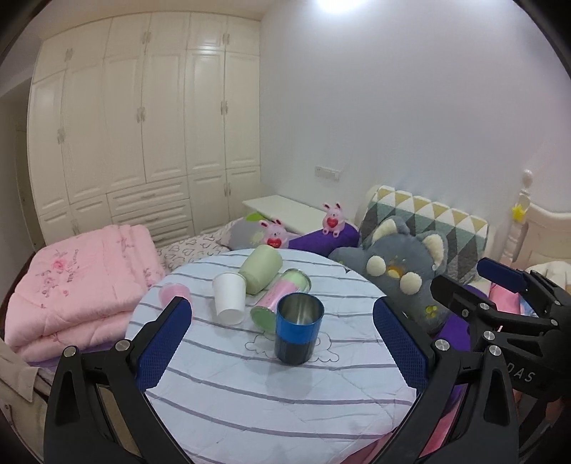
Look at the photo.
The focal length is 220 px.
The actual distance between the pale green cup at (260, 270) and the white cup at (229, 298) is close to 0.105 metres.
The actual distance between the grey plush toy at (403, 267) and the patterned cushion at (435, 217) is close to 0.303 metres.
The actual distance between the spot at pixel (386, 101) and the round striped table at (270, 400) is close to 1.421 metres.
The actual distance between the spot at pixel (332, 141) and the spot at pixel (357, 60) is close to 0.637 metres.
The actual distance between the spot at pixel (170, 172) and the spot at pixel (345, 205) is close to 1.516 metres.
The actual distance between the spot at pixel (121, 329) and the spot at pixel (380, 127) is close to 1.641 metres.
